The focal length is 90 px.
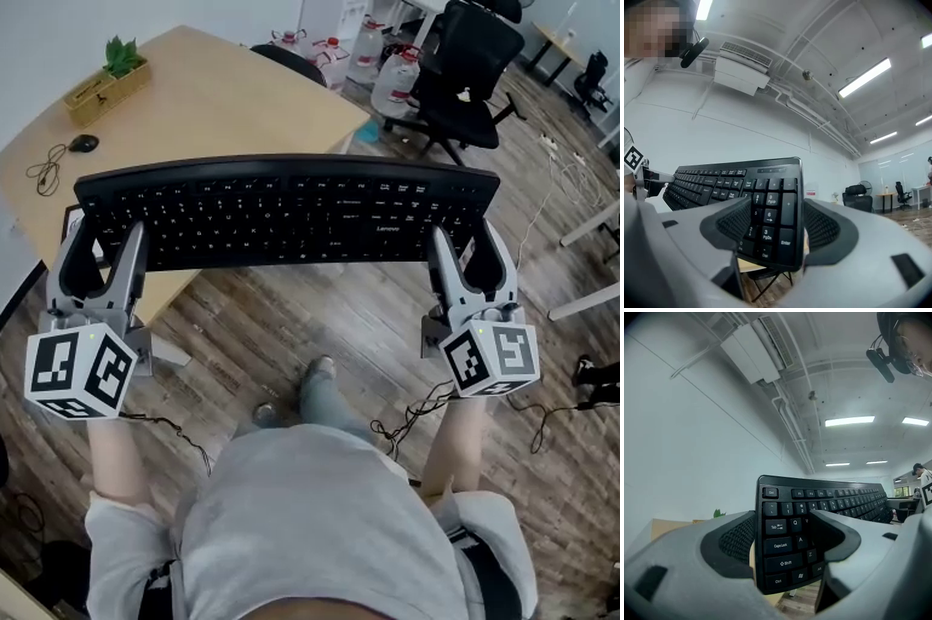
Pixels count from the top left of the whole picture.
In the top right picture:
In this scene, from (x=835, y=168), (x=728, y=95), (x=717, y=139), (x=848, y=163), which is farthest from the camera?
(x=848, y=163)

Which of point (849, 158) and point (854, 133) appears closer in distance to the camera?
point (854, 133)

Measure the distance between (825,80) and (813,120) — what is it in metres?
1.114

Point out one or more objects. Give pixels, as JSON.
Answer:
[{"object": "Enter key", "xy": [785, 242]}]

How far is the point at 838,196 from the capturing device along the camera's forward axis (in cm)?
253.3

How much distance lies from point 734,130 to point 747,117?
0.396m

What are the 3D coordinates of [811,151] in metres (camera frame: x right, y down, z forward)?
(0.903, -0.073, 2.348)

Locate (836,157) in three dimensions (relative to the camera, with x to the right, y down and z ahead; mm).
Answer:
(2152, 117, 3075)

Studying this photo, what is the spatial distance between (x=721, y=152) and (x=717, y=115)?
68.3 cm

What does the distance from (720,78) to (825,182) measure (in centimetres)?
337.4

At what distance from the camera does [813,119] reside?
2033 mm

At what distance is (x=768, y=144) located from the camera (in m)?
1.697

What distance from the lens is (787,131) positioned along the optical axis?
2.070 metres

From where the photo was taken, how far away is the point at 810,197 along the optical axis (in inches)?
64.81

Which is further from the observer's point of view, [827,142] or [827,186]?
[827,142]

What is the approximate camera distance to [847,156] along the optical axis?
3897 millimetres

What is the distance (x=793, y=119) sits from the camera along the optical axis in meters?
2.340

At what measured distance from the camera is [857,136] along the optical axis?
11.884ft
